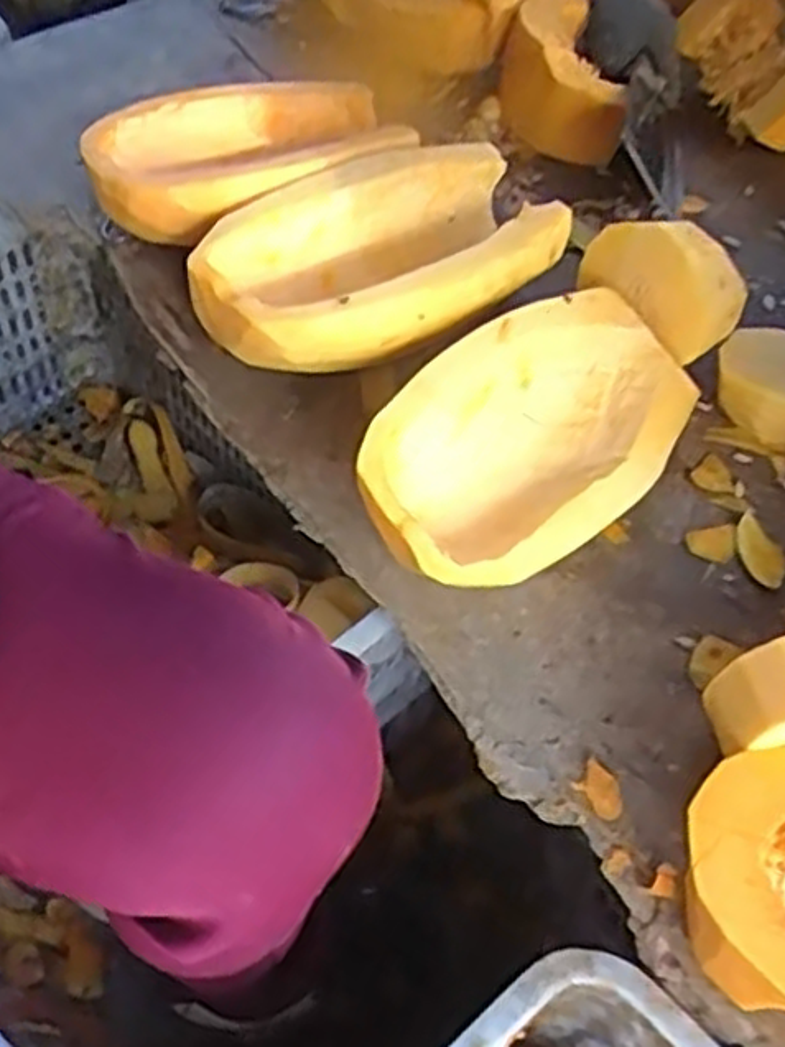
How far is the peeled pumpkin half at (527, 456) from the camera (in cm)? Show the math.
Edge pixels: (385, 543), (658, 340)
Real size ≈ 21.2 cm
Size in pixels = √((658 − 385)² + (543 − 340)²) = 340 px
Focal length ≈ 1010 px
Depth = focal length × real size ÷ size in pixels = 1010 × 21.2 ÷ 340 = 63.0 cm
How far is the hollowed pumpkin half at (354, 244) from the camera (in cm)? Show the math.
Edge pixels: (229, 353), (563, 205)
Real size ≈ 25.5 cm
Size in pixels = √((563 − 229)² + (353 − 205)²) = 365 px
Depth = focal length × real size ÷ size in pixels = 1010 × 25.5 ÷ 365 = 70.6 cm
